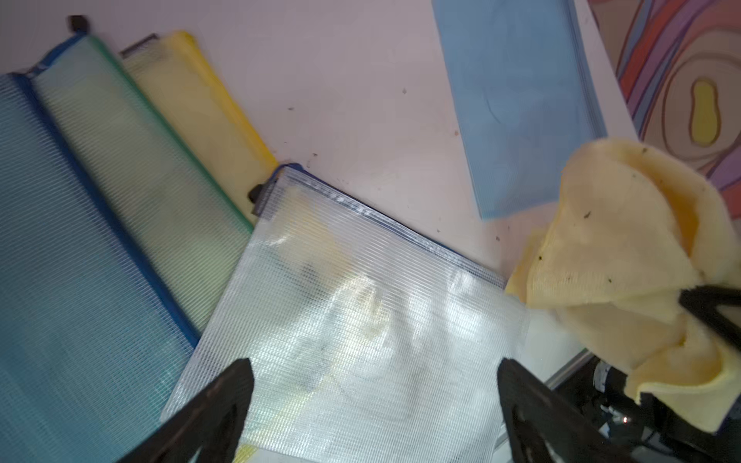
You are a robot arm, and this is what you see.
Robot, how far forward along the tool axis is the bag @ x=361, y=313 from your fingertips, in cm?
14.4 centimeters
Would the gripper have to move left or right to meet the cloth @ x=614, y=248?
Right
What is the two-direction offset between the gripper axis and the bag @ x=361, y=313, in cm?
Left: 0.9 centimeters / down: 11.1 centimeters
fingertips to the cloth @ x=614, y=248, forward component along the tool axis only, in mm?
127 millimeters
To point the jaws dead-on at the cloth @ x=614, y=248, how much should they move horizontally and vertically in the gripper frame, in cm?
Right: 20.8 centimeters / down: 2.6 centimeters
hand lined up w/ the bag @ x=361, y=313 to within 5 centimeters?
No
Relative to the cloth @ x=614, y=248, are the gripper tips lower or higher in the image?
Lower
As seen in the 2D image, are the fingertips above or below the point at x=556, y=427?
Above
